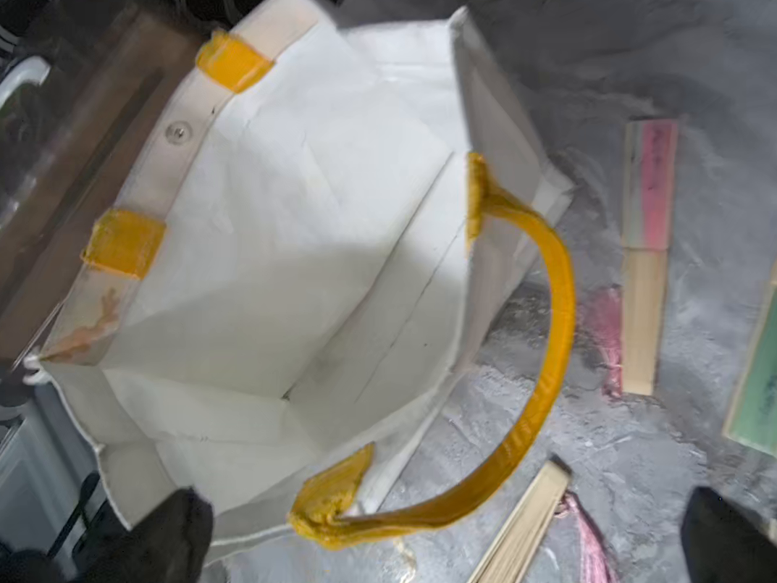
<question>sideways move needed to align with the bag near x=263, y=346?</question>
<answer>left by 15.9 cm</answer>
<question>How far forward is the bag near x=263, y=346, measured from the fingertips along where the gripper points?</question>
<answer>approximately 26.4 cm</answer>
